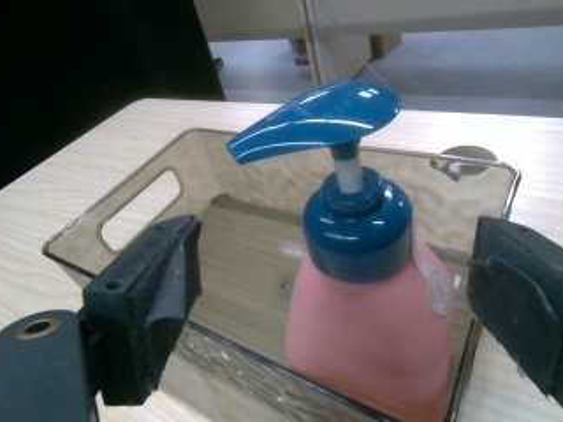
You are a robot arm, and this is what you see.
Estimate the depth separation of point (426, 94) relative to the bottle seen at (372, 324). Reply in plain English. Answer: It's 1.63 m farther away.
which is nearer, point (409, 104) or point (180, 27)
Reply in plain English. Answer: Point (180, 27) is the nearer one.
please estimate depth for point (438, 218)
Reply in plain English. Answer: 0.26 m from the camera.
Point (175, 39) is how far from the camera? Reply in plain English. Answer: 1.31 m from the camera.
